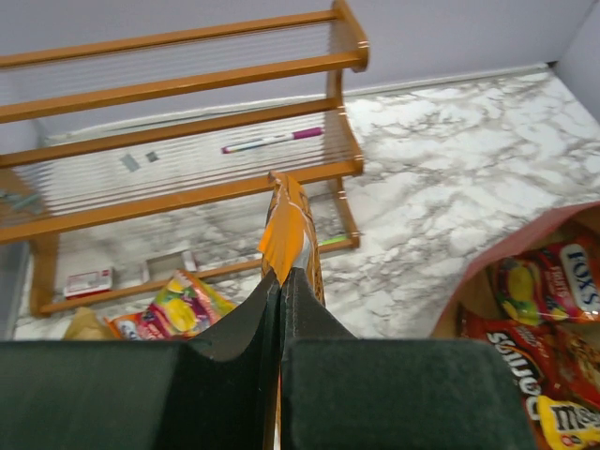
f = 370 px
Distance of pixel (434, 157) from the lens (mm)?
That's 702 millimeters.
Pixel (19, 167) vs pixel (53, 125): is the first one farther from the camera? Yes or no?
no
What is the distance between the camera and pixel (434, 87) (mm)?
The camera is 808 millimeters from pixel (434, 87).
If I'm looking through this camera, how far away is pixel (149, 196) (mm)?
I'd estimate 465 millimeters.
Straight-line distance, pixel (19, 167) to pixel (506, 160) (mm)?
~802 millimeters
